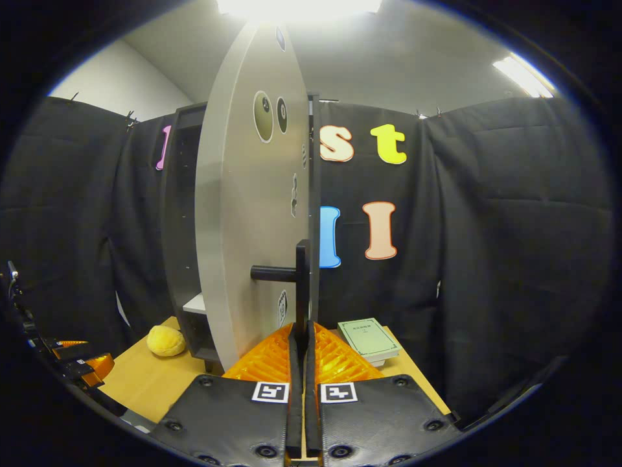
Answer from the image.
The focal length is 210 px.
camera-to-cabinet door seen at (250, 213) distance (meters) = 0.118
depth to the spot at pixel (443, 161) (meters) = 0.851
depth of the spot at pixel (228, 339) (meters) = 0.093
the spot at pixel (352, 159) distance to camera (meters) = 0.934
